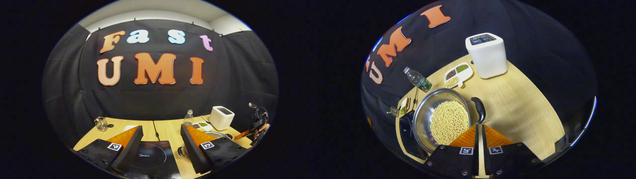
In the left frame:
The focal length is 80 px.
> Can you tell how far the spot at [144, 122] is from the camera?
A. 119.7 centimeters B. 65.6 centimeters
B
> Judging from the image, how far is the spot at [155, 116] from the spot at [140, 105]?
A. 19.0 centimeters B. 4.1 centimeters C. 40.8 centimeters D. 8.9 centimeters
A
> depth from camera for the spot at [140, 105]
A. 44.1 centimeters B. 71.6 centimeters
B
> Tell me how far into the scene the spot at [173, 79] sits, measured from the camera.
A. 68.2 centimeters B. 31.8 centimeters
A
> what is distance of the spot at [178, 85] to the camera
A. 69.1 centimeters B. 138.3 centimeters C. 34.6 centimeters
A
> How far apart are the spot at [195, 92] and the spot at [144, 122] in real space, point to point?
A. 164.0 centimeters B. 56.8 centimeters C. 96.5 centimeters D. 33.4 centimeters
B
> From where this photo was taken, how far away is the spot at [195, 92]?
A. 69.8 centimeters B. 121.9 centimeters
A
